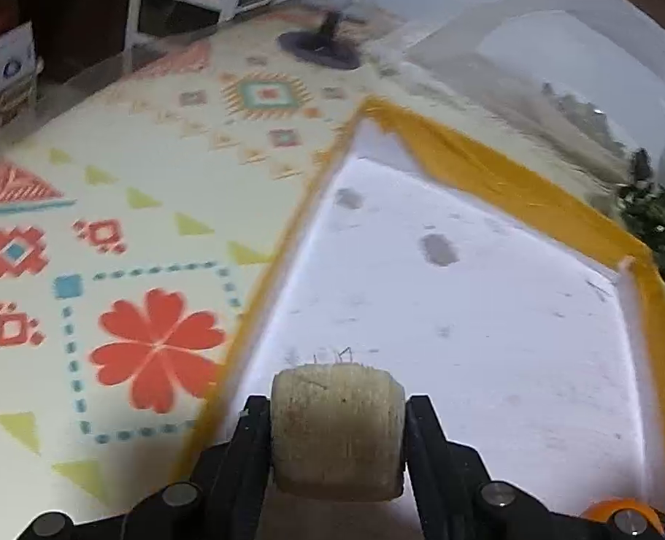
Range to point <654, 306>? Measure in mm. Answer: 245
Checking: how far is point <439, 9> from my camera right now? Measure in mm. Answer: 757
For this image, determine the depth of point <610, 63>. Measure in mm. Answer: 425
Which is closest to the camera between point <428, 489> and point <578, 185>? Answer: point <428, 489>
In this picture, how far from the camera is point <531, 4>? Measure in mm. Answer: 374
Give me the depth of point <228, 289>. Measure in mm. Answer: 191
